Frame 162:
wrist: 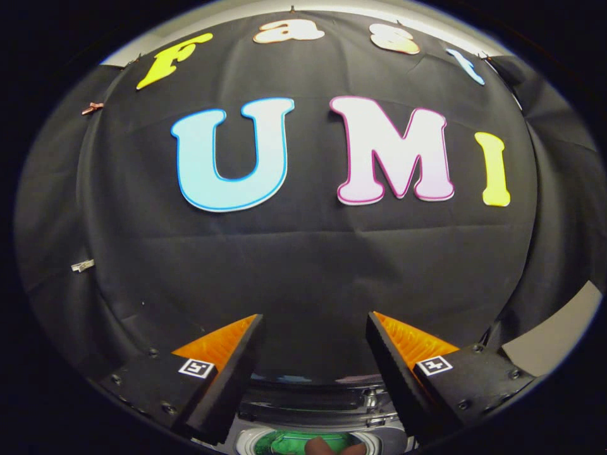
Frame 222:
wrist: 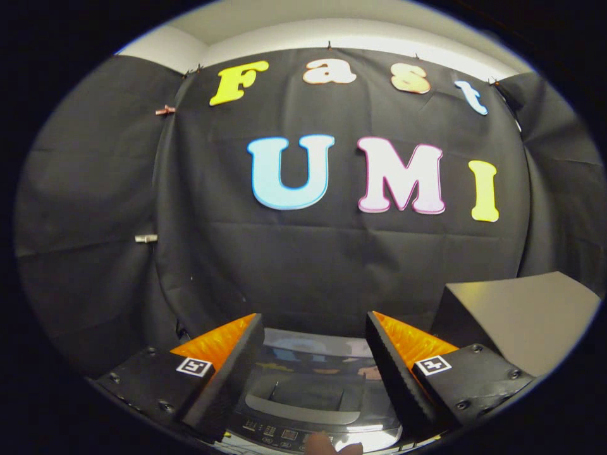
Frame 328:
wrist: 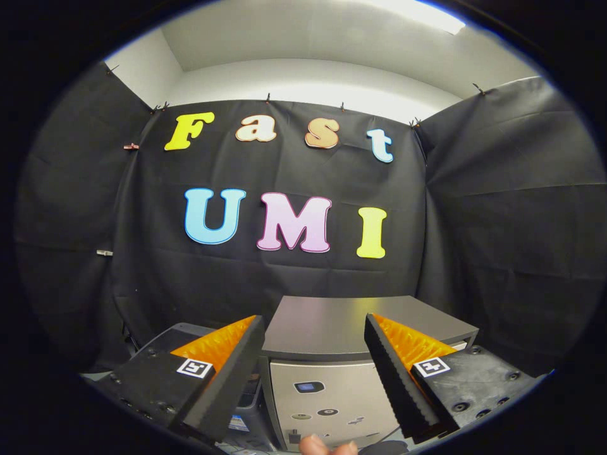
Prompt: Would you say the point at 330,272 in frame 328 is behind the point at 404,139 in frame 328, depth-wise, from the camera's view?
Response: No

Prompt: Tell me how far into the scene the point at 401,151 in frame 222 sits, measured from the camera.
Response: It's about 67.0 centimeters away.

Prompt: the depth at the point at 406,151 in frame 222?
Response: It's roughly 66.7 centimeters from the lens.

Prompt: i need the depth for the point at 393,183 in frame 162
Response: The depth is 46.2 centimeters.

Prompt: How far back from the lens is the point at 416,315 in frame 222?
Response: Maybe 68.5 centimeters.

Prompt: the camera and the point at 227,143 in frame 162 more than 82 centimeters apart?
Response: No

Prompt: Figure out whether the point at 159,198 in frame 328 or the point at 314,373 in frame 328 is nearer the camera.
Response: The point at 314,373 in frame 328, by the look of it.

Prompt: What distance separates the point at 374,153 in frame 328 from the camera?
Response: Maybe 112.2 centimeters.

